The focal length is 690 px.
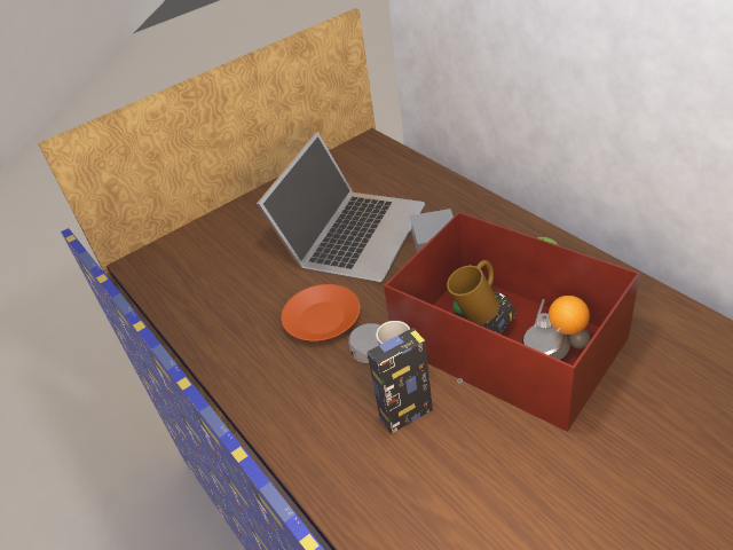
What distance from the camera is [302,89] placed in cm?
185.2

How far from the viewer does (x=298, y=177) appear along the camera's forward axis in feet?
5.388

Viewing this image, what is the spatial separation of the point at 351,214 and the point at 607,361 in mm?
741

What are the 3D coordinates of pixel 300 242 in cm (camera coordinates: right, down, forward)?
(-15.4, -7.6, 162.0)

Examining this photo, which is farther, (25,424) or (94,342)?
(94,342)

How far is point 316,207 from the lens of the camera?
1.683 metres

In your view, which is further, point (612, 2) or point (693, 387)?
point (612, 2)

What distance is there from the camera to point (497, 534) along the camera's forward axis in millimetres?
1084

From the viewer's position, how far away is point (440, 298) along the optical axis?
1.488 m

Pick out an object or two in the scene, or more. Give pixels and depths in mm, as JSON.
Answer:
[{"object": "laptop", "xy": [336, 219], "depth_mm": 1733}, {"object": "plate", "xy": [320, 312], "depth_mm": 1503}, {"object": "mug", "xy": [479, 299], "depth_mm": 1253}, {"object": "can", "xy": [548, 342], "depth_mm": 1297}]

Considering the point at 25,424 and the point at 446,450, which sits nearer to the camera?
the point at 446,450

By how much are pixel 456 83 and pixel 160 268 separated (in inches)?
35.88

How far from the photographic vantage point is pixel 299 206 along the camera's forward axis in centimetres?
163.2

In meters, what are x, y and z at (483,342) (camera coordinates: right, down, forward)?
(0.204, 0.116, 1.201)

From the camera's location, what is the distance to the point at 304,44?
1787 millimetres

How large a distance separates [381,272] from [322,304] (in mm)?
155

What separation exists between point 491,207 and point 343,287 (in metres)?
0.447

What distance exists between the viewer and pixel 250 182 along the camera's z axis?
1.888 m
